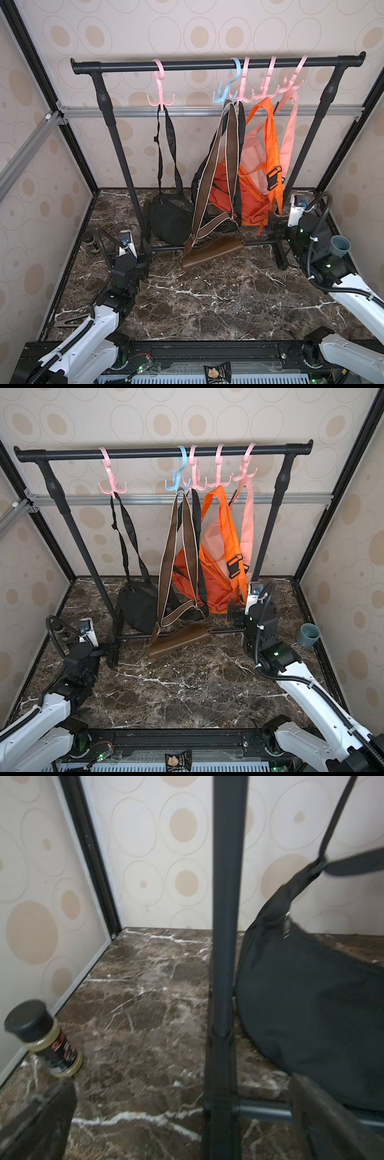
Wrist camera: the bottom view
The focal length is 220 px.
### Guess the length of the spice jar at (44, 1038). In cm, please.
10.9

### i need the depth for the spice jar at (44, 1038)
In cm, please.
23.9

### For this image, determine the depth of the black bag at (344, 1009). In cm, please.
26.6

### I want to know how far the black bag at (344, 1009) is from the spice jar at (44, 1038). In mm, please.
355

